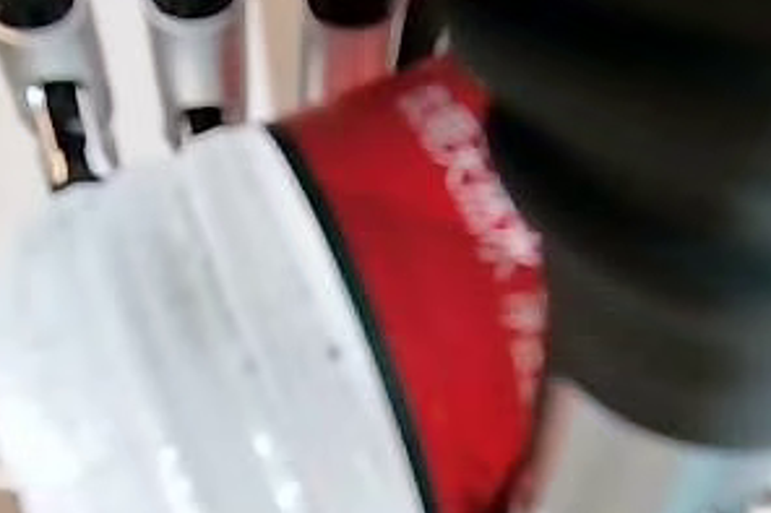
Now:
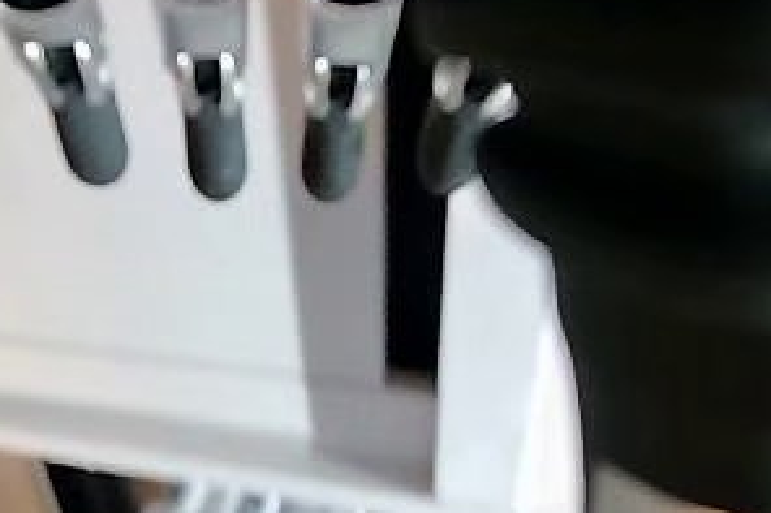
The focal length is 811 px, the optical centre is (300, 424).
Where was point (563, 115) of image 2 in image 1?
on the gripper
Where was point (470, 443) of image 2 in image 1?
hidden
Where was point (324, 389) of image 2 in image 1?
hidden
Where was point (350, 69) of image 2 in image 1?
moved
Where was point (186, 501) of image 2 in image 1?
out of view
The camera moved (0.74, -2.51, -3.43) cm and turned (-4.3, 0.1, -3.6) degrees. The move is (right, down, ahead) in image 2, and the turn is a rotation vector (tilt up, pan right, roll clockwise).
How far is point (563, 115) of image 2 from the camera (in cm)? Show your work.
In image 1: it moves with the camera, so can't triangulate
Estimated depth ≈ 6.0 cm
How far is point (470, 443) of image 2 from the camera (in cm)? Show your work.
In image 1: hidden, so can't triangulate
Estimated depth ≈ 36.6 cm
